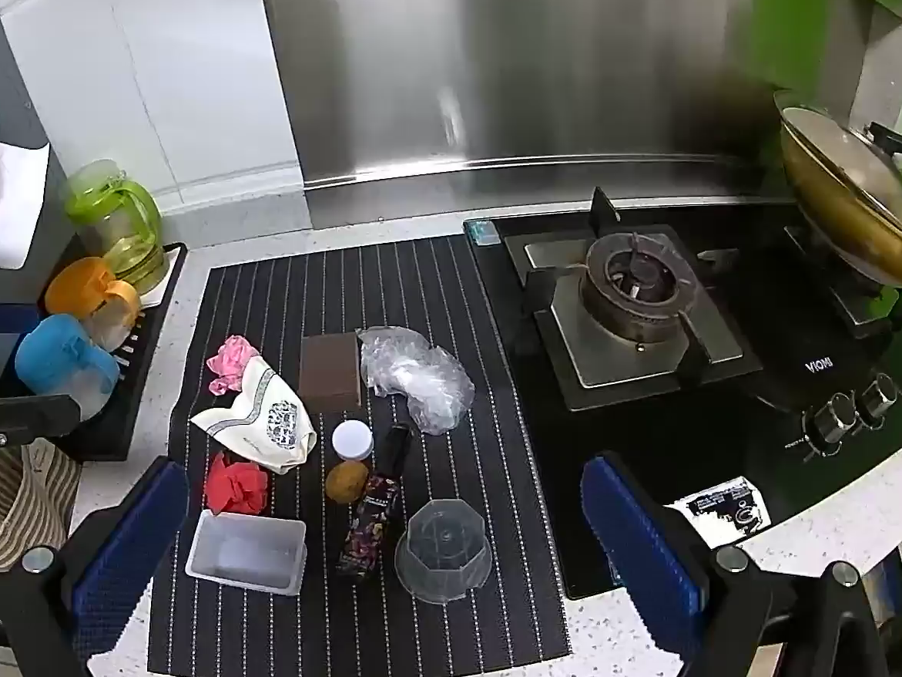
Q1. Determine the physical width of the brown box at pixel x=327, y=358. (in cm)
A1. Close to 5.0 cm.

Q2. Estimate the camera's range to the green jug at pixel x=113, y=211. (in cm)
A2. About 44.3 cm from the camera.

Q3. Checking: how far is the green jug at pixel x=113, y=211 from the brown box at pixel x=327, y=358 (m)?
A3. Around 0.290 m, point to point.

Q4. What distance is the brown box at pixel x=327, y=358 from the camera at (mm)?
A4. Estimated at 397 mm.

